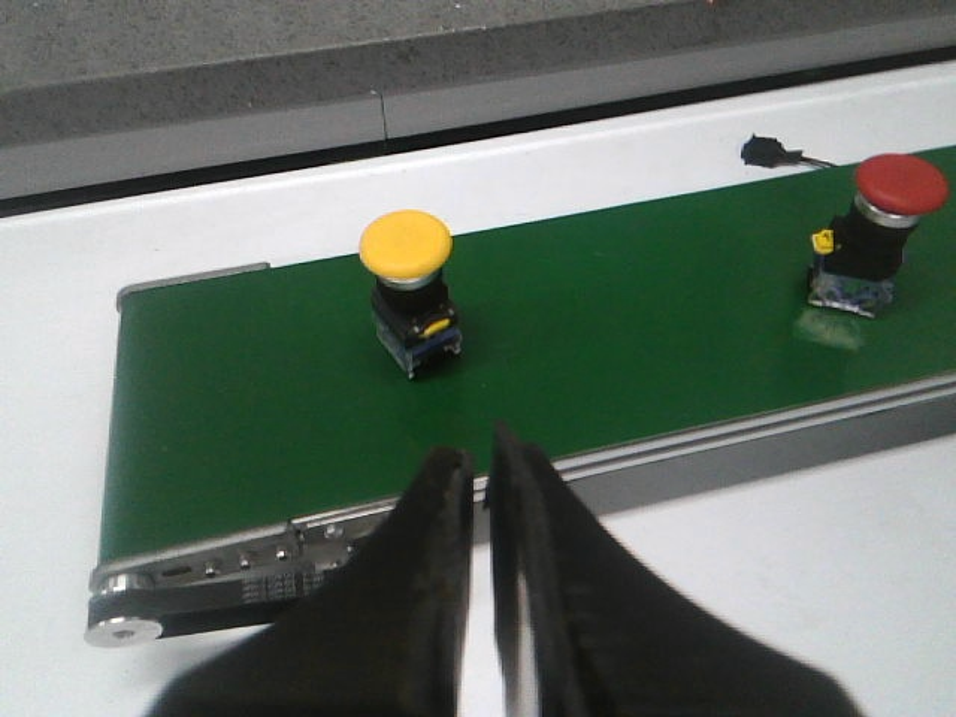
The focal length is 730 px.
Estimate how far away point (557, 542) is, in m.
0.084
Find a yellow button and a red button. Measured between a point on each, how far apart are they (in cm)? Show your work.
Yellow button: at (407, 245), depth: about 30.4 cm
Red button: at (898, 182), depth: about 32.9 cm
Gap across the image: about 21.9 cm
Depth gap = 32.9 - 30.4 = 2.5 cm
Distance = sqrt(gap across the image^2 + depth gap^2) = sqrt(21.9^2 + 2.5^2) = 22.0 cm
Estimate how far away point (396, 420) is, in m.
0.335
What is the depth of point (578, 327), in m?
0.368
